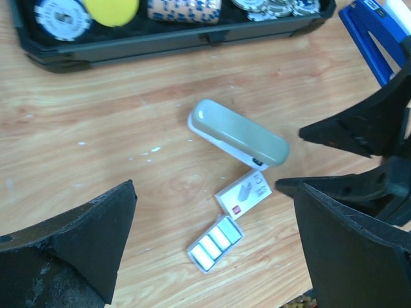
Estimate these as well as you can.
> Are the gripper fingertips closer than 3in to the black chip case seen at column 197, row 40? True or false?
False
